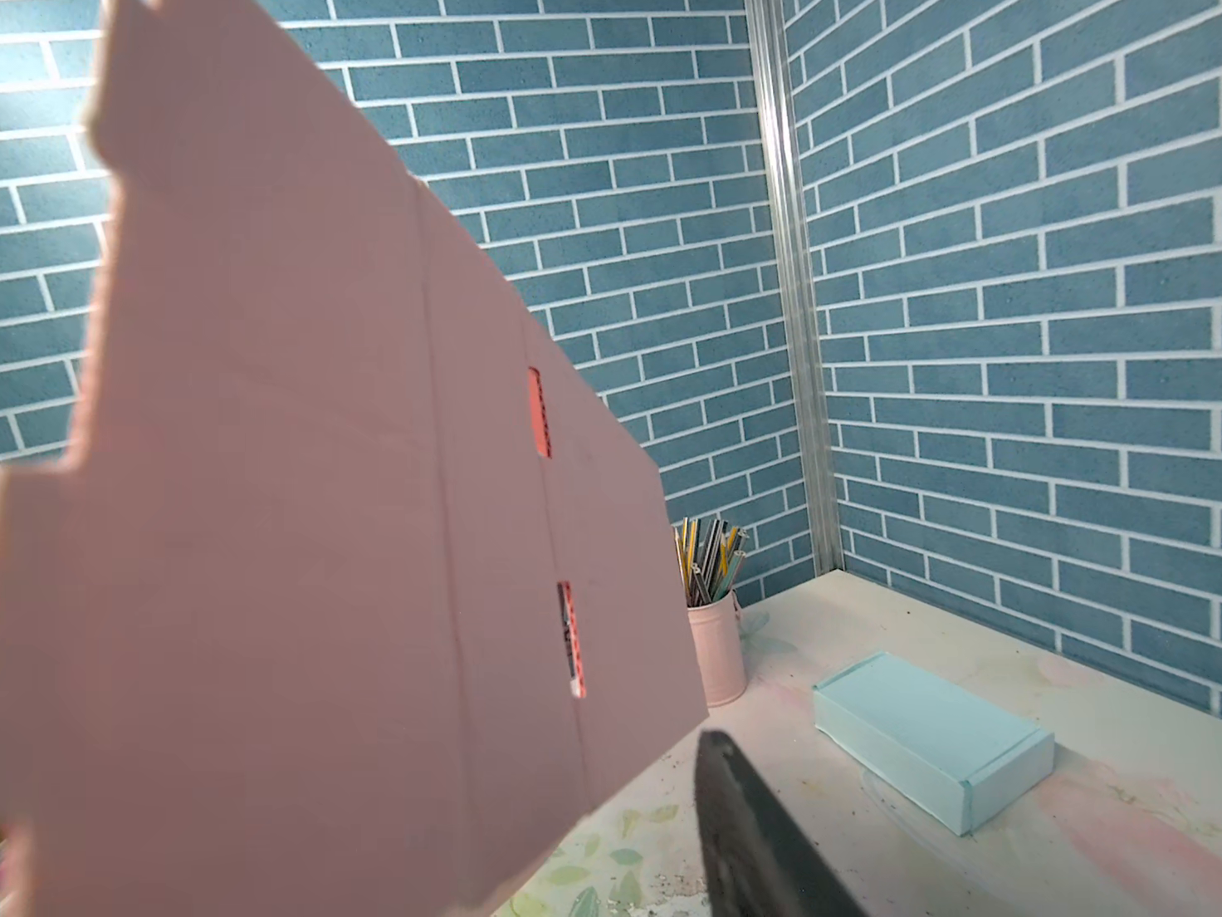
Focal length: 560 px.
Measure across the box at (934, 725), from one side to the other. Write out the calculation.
Actual size ≈ 11.3 cm
Opposite edges: (891, 784), (962, 689)
Size in the image = √((962 - 891)² + (784 - 689)²) = 119 px
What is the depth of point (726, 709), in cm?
63.1
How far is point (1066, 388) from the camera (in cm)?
57.1
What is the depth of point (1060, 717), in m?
0.53
